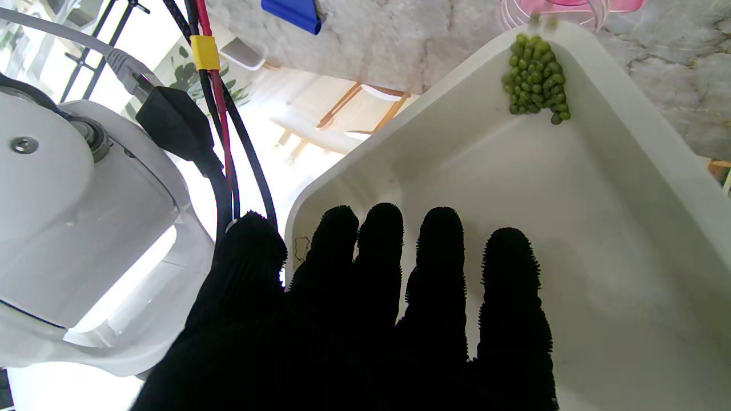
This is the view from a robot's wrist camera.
**How much further away from here is the surface at (294, 137) than the surface at (196, 162)?**
The gap is 58.5 cm.

**Need the closer of the surface at (79, 161) and the surface at (508, 133) to the camera.**
I'd say the surface at (79, 161).

**Would the surface at (35, 136) be more than 7 cm from the camera in this shot? Return a boolean.**
True

**Report the point-to-point distance between the surface at (79, 161) and the surface at (294, 137).**
That's roughly 64.0 cm.

**What's the distance from my viewpoint to the surface at (133, 27)?**
About 96.3 cm from the camera.

**Say whether the surface at (642, 375) is located less than 8 cm from the camera that shot this. Return a boolean.**
False

**If you stretched a string from the surface at (508, 133) straight to the surface at (35, 136), how long would it be?**
About 21.9 cm, straight-line.

